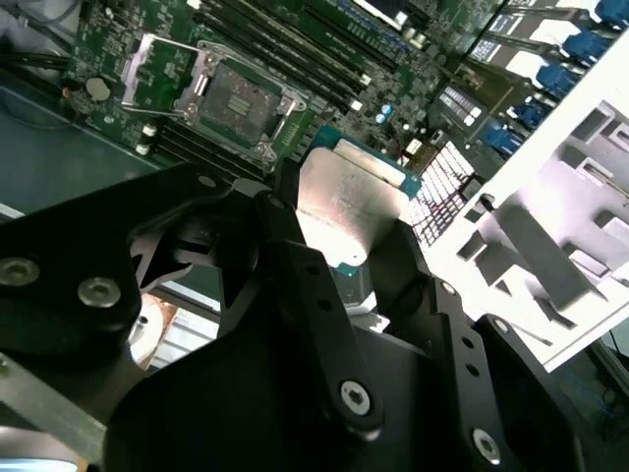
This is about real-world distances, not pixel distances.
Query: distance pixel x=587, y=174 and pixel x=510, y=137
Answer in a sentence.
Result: The actual distance between pixel x=587, y=174 and pixel x=510, y=137 is close to 191 mm.
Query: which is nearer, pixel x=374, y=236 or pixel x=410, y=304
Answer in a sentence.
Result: Between pixel x=374, y=236 and pixel x=410, y=304, the one more in the foreground is pixel x=410, y=304.
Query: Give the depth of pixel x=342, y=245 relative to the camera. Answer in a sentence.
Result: The distance from the camera to pixel x=342, y=245 is 160 mm.
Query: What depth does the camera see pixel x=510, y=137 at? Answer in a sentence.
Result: From where the picture was taken, pixel x=510, y=137 is about 228 mm away.
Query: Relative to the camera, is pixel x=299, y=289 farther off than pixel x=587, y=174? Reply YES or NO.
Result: NO.
